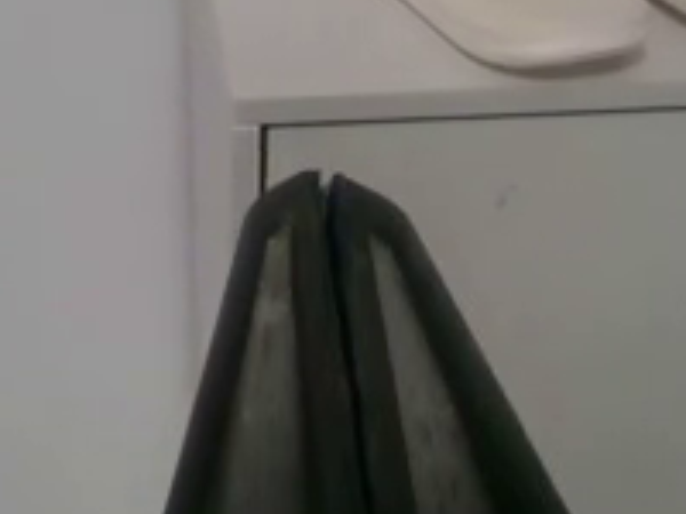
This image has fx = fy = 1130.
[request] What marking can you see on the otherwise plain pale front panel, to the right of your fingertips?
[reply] A small faint smudge
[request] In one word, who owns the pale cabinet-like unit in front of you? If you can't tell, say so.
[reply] Unknown
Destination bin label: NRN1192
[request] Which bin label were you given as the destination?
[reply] NRN1192
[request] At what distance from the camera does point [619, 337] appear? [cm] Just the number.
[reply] 37.3
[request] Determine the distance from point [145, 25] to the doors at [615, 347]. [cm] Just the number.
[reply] 27.7
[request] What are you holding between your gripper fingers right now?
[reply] I'm not holding anything; my fingers are closed together with nothing visible between them.
